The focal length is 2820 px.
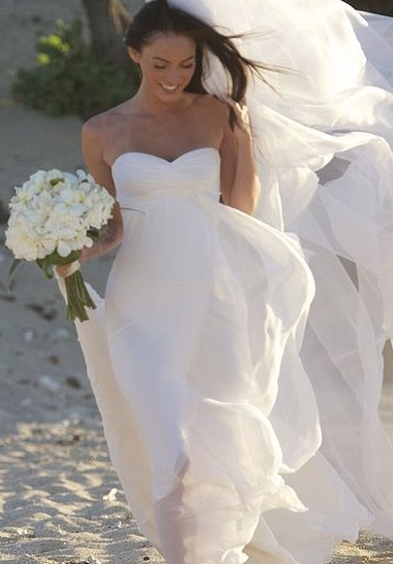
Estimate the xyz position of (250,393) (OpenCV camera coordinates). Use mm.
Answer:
(181, 371, 9391)

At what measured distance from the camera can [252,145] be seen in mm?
9765

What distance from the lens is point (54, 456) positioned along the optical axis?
16.6m

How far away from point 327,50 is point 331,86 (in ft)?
0.43

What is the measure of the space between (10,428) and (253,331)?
8.41m

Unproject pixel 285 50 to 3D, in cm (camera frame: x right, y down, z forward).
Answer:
(32, -83, 1013)

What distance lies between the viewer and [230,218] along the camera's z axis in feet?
31.6

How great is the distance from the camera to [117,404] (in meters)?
9.83

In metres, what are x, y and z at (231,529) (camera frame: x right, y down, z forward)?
(0.11, 0.80, 9.09)

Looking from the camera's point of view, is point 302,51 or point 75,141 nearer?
point 302,51

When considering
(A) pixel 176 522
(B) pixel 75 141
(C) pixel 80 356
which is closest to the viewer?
(A) pixel 176 522

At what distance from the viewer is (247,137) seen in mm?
9718

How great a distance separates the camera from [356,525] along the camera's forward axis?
33.1ft

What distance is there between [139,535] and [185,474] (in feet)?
12.8

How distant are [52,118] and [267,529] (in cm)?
1651

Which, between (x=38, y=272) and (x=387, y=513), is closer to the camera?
(x=387, y=513)

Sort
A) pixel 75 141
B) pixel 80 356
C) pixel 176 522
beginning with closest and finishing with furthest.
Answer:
pixel 176 522 → pixel 80 356 → pixel 75 141

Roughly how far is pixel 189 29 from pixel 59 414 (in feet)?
30.9

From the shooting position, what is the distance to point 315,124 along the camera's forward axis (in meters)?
10.3

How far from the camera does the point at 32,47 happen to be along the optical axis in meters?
30.4

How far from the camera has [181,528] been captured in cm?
895

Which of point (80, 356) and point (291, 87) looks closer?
point (291, 87)

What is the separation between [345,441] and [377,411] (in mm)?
191
